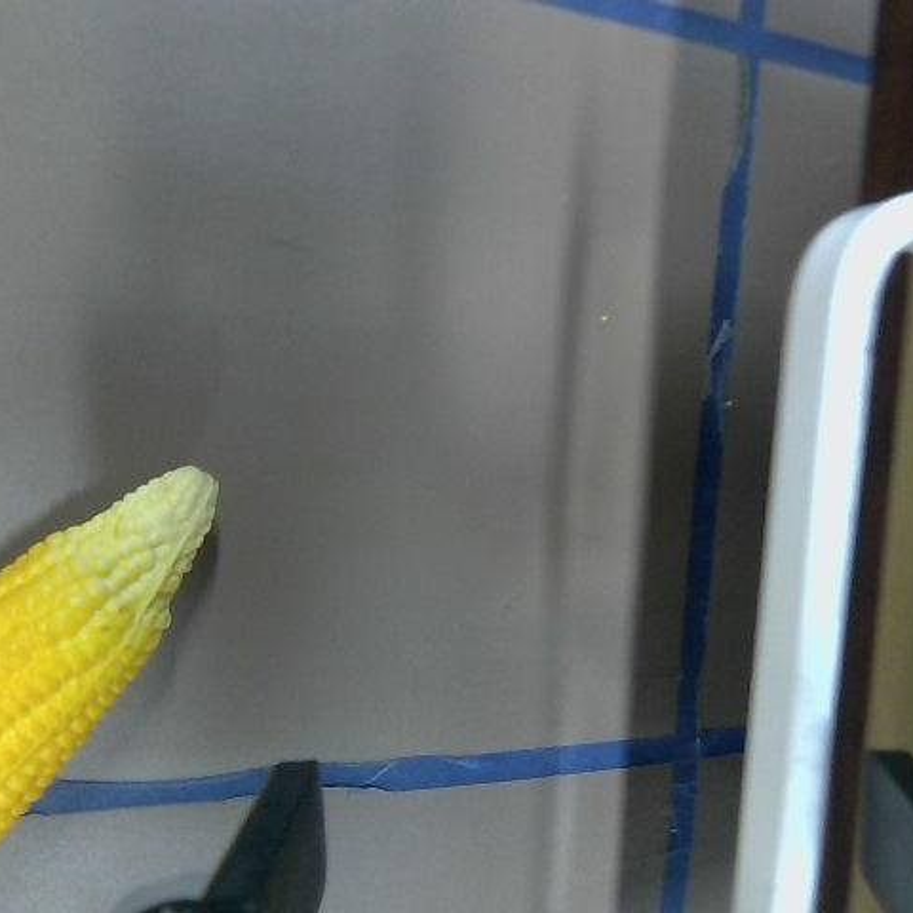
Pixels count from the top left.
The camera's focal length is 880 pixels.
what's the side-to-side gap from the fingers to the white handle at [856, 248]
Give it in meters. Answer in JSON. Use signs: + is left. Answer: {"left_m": -0.047}
